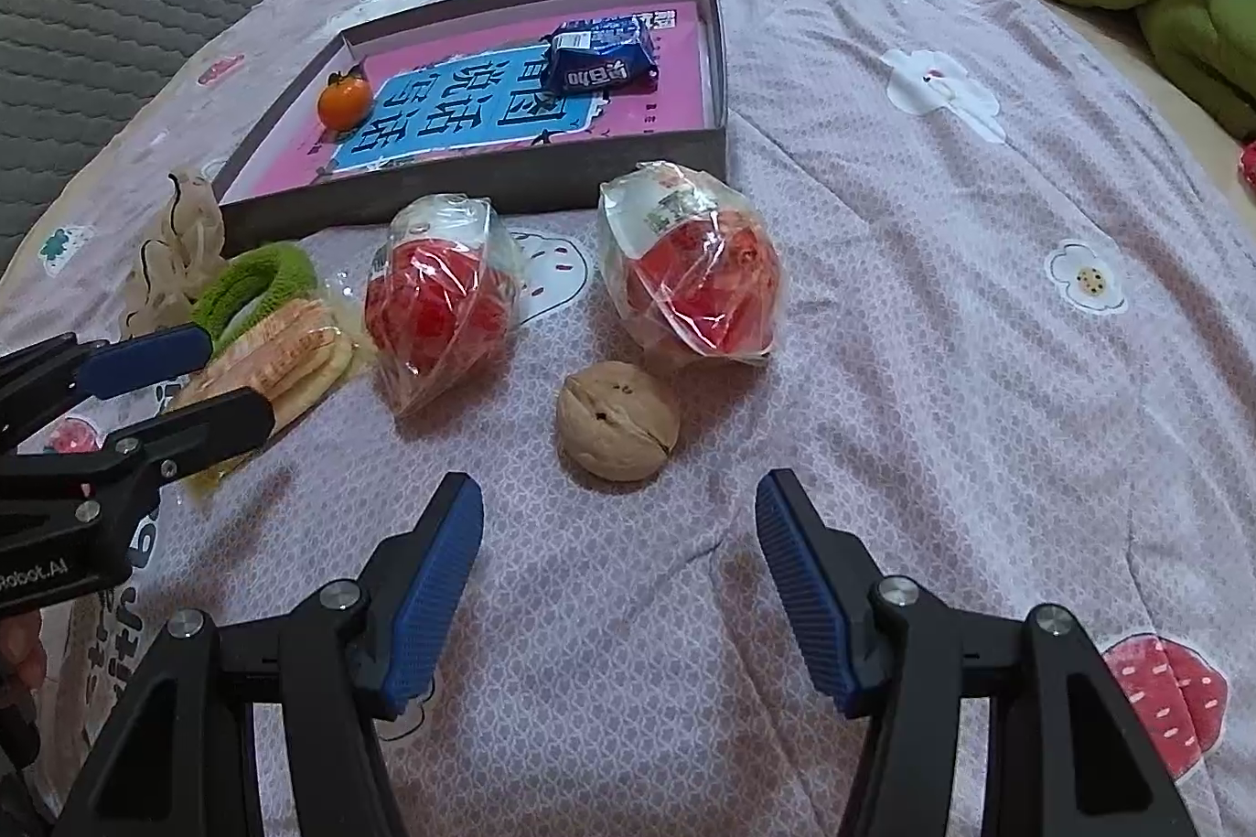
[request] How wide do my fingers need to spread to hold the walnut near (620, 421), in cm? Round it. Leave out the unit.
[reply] 3
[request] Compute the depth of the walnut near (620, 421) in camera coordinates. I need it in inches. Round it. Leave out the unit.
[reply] 6
